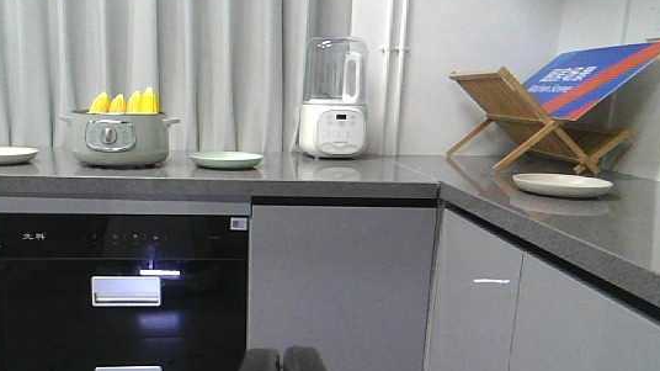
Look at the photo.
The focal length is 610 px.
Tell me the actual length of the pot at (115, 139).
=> 0.8 ft
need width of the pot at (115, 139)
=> 0.4 ft
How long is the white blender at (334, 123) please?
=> 1.2 ft
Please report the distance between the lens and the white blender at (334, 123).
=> 6.1 ft
